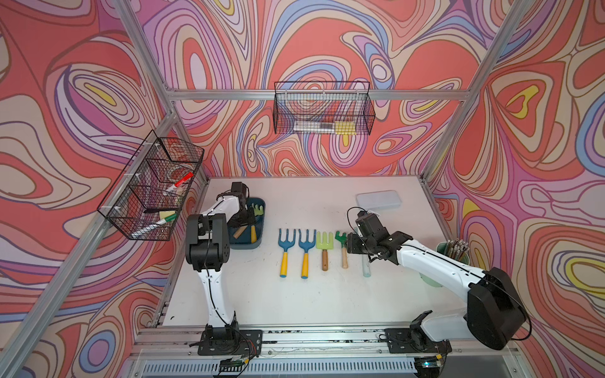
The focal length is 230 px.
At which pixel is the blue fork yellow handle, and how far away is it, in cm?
(306, 245), 97.4 cm
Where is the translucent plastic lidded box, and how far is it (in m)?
(376, 199), 1.106 m
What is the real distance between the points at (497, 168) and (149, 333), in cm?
132.0
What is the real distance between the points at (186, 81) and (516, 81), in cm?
113.6
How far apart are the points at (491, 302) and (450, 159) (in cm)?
81.2
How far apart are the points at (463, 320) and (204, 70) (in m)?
1.089
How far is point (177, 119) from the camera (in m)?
0.970
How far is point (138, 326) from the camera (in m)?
0.773
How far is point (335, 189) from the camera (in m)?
1.263
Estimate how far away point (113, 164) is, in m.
0.679
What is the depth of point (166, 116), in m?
0.935
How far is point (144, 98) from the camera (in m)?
0.808
